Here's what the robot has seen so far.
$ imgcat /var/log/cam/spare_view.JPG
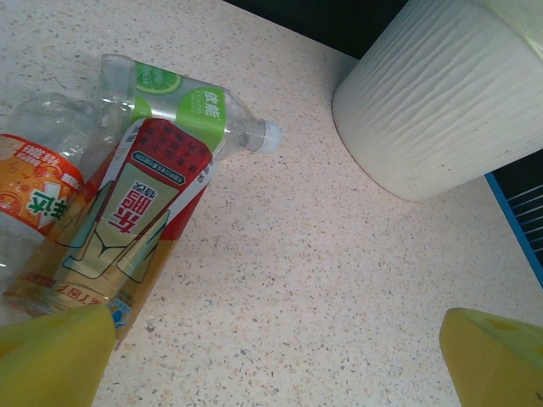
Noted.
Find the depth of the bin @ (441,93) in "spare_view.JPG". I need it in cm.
33.6
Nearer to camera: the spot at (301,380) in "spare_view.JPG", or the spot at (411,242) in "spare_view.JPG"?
spot at (301,380) in "spare_view.JPG"
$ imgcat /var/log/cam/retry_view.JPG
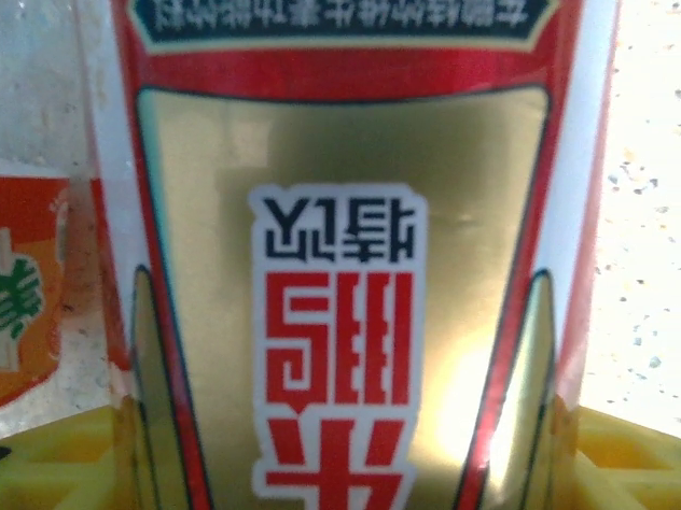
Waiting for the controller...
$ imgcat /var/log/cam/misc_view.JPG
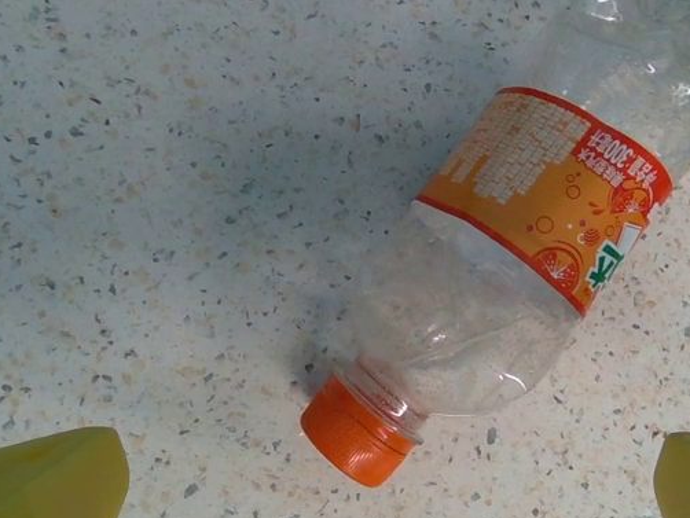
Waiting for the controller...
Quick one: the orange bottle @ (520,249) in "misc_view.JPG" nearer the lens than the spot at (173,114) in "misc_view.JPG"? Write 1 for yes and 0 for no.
1
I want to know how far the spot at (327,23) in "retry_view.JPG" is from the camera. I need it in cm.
4.7
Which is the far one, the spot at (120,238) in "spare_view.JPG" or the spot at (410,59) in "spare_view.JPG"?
spot at (410,59) in "spare_view.JPG"
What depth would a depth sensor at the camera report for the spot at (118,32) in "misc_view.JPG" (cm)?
17.3
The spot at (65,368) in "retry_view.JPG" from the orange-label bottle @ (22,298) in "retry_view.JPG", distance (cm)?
3.3
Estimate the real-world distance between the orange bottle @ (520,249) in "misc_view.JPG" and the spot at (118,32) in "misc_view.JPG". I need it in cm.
14.1
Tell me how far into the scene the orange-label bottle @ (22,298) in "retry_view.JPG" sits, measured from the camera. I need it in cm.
8.0
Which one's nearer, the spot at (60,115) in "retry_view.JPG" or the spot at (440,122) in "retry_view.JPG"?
spot at (440,122) in "retry_view.JPG"
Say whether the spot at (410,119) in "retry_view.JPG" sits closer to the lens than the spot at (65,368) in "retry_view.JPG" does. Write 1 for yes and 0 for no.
1
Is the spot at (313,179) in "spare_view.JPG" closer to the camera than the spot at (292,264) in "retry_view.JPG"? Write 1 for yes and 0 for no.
0
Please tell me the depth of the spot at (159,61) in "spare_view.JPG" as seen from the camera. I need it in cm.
34.1
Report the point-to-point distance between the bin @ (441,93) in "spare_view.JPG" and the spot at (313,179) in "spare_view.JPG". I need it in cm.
15.9
